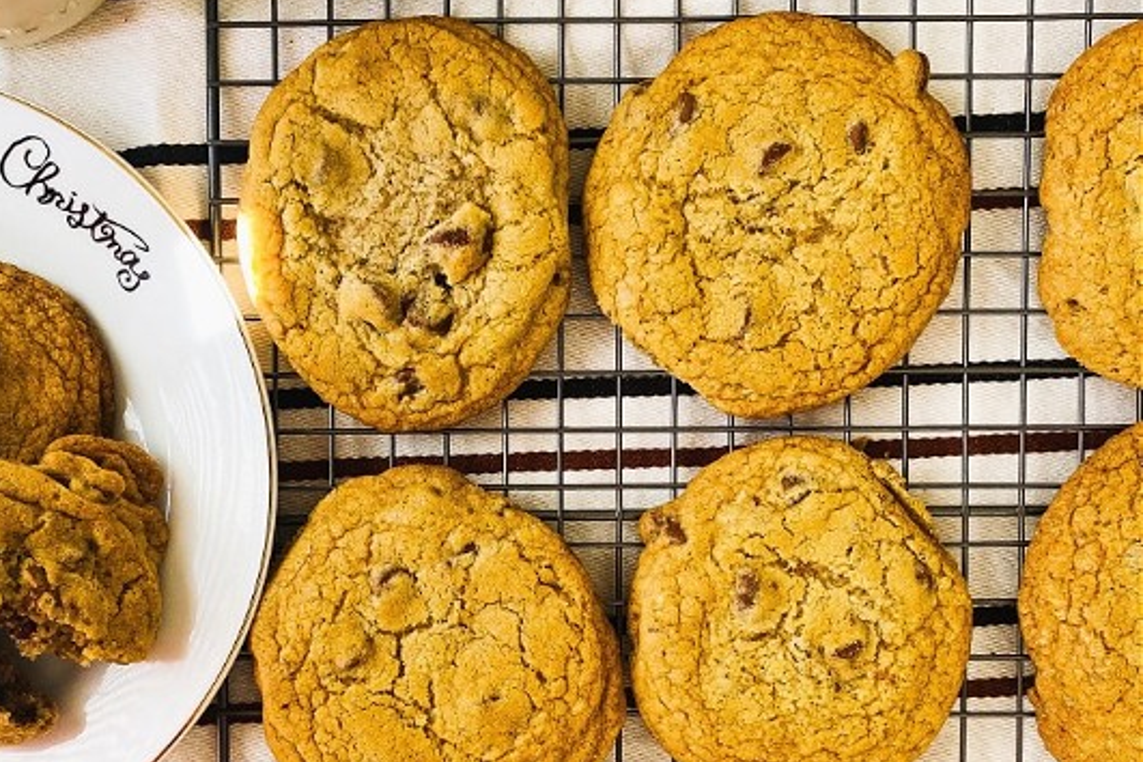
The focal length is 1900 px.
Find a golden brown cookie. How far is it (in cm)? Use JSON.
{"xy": [412, 220], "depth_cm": 42.5}
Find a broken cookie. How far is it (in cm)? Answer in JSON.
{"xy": [24, 549], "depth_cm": 39.4}
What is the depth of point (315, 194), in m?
0.42
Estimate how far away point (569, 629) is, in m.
0.43
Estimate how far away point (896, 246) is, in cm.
42.2
